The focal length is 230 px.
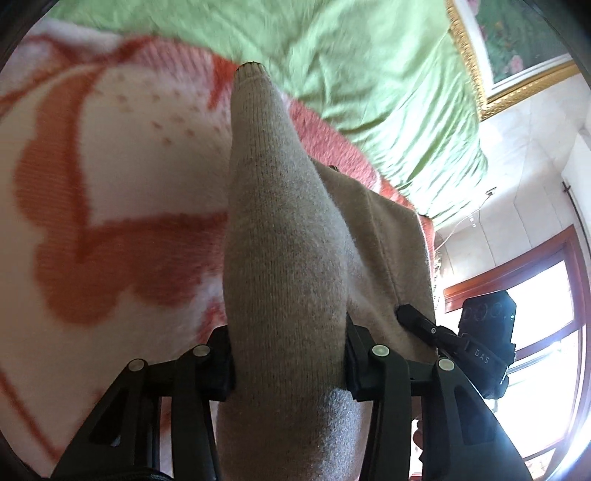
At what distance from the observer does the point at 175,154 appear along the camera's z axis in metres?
0.143

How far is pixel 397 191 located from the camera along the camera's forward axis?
0.414 meters

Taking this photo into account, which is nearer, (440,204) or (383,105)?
(383,105)

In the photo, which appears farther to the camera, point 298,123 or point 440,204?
point 440,204

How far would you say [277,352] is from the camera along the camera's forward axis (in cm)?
7.0

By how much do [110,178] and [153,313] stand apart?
9.2cm

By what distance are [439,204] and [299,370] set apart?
671 millimetres

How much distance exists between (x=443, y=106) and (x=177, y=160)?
1.186 feet

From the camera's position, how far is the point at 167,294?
135mm

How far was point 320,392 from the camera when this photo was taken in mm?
67

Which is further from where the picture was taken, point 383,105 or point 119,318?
point 383,105

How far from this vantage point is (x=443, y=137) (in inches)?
11.98

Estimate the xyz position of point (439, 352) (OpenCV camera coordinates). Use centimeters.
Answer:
(13.7, 9.5, 16.3)

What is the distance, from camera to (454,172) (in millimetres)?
421

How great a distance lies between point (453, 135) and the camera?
303 mm

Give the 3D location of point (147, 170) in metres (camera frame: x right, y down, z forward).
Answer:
(-0.100, -0.054, 0.128)

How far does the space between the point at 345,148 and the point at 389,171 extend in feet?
0.390
